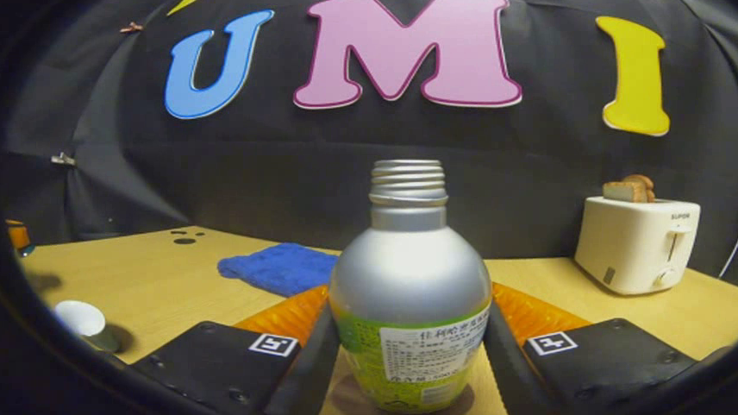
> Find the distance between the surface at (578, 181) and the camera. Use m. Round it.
0.36 m
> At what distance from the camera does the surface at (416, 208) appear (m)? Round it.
0.09 m
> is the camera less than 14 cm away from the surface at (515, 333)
Yes
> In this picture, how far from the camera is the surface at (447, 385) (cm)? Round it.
10 cm
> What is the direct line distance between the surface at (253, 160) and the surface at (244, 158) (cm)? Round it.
2 cm
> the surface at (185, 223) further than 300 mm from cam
Yes
